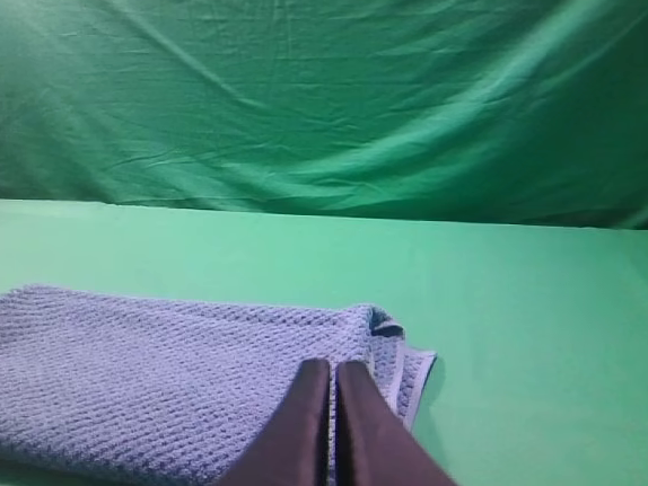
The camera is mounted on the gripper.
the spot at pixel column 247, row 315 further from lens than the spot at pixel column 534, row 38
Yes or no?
No.
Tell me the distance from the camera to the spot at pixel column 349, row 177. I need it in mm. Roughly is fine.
784 millimeters.
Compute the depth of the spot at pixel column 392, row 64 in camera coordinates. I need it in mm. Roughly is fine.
709 millimeters.
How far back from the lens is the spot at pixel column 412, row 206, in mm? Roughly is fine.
762 millimeters.
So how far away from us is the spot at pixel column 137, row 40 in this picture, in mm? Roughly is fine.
801 millimeters.
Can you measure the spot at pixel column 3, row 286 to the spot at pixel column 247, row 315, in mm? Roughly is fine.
338 millimeters.
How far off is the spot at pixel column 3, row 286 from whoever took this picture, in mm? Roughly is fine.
658 millimeters.
